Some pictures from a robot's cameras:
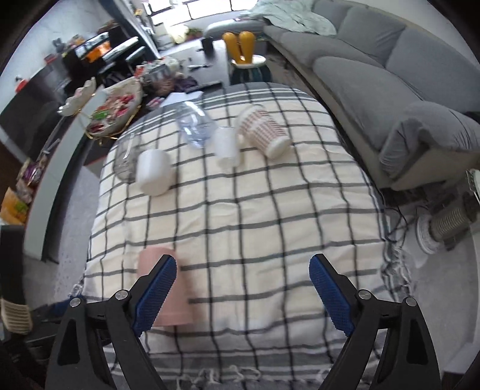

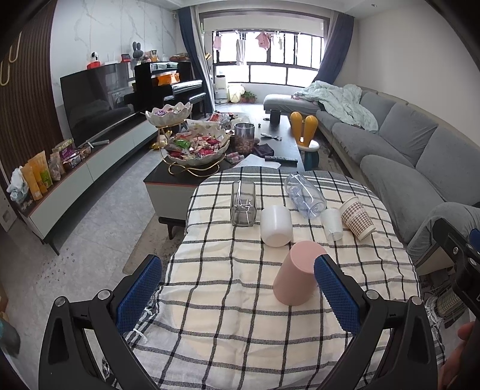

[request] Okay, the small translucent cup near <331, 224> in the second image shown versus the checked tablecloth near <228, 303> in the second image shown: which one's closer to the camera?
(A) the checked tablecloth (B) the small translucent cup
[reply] (A) the checked tablecloth
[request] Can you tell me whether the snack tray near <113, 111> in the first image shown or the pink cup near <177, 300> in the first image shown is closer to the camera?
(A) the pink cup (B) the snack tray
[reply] (A) the pink cup
